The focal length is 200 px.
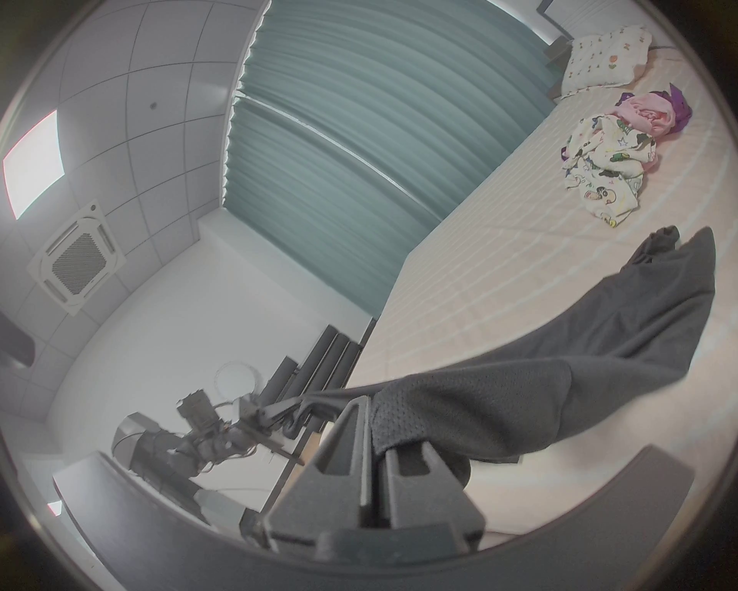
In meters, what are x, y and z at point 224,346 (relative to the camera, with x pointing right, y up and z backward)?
(-1.712, -0.602, -2.023)

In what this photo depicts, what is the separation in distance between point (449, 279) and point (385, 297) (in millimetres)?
1900

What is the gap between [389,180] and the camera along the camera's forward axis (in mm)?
1542

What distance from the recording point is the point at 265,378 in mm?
2092

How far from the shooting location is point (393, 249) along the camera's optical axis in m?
2.04

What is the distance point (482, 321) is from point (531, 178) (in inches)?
23.05

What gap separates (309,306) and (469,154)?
2302 millimetres

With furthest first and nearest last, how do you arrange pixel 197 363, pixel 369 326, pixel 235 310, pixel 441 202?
pixel 369 326, pixel 235 310, pixel 197 363, pixel 441 202

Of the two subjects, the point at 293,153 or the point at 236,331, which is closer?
the point at 293,153

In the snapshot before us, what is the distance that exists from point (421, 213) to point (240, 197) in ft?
7.69

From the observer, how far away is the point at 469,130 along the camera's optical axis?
1.08 m

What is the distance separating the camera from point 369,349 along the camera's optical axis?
37.11 inches

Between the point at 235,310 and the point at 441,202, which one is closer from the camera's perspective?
the point at 441,202

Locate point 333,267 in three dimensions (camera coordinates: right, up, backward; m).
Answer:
(-0.452, 0.365, -2.519)

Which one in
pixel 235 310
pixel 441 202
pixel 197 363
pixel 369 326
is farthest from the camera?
pixel 369 326

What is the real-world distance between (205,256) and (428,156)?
3.03 m

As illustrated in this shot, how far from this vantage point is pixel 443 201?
151.9 centimetres

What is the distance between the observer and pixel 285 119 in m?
1.41

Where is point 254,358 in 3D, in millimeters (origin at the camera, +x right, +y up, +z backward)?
(-1365, -745, -2140)

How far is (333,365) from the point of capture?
229.6cm

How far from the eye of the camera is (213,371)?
183.4 cm

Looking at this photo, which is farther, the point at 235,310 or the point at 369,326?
the point at 369,326

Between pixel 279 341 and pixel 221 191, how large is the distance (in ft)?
7.54
